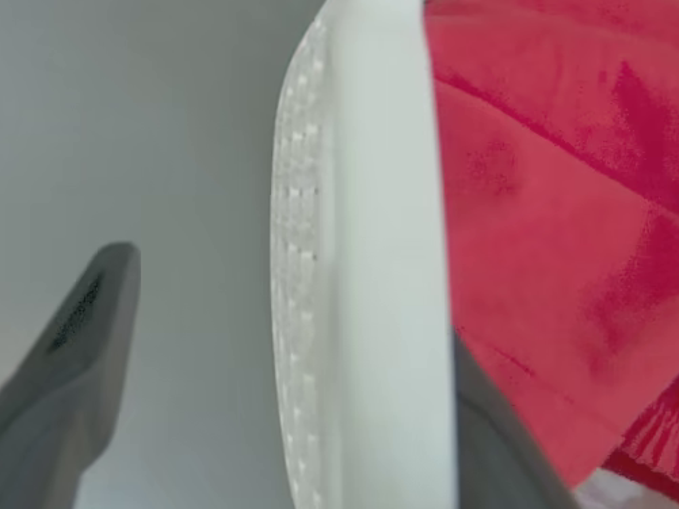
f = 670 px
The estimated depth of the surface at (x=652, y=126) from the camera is 16.4 centimeters.
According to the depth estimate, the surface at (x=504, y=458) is 7.2 centimeters from the camera.
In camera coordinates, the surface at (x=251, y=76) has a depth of 21.5 centimeters.
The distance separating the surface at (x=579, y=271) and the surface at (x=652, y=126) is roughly 3.9 centimeters.
